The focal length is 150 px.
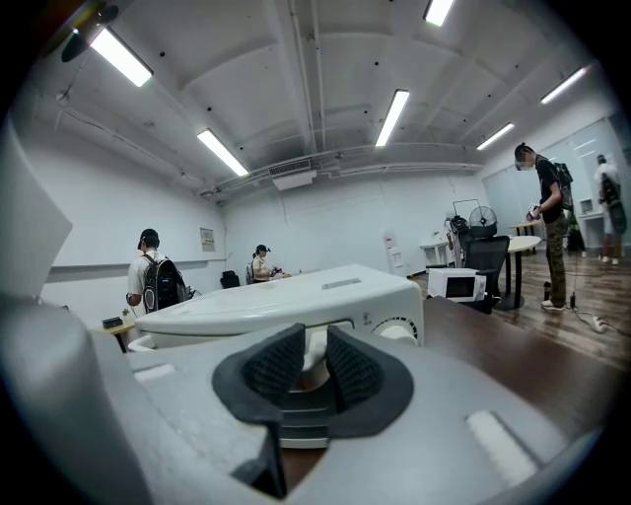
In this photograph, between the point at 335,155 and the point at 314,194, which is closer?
the point at 335,155

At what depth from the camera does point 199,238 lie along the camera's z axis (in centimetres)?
279.5

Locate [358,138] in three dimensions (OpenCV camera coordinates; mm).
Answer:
(997, -2727, 2987)

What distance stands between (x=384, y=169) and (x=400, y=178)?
670 millimetres

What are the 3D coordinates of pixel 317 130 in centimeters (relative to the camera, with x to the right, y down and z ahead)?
(2.5, -235.1, 240.4)

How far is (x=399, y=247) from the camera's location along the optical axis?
11.335 feet

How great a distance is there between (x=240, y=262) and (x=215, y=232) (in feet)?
3.338

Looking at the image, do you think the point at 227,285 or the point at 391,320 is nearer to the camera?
the point at 391,320

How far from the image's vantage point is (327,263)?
11.659ft

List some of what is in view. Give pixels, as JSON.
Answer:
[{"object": "white handle bar", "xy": [314, 348]}]

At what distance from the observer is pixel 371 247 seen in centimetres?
349.5

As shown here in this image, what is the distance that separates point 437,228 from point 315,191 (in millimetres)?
3423

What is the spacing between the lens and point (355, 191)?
3.549 meters

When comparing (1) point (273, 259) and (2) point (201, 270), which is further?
(1) point (273, 259)

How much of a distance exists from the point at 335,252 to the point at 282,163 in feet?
7.578

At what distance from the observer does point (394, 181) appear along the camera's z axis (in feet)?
11.413

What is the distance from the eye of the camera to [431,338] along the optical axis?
0.344 metres

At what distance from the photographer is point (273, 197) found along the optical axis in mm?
3702
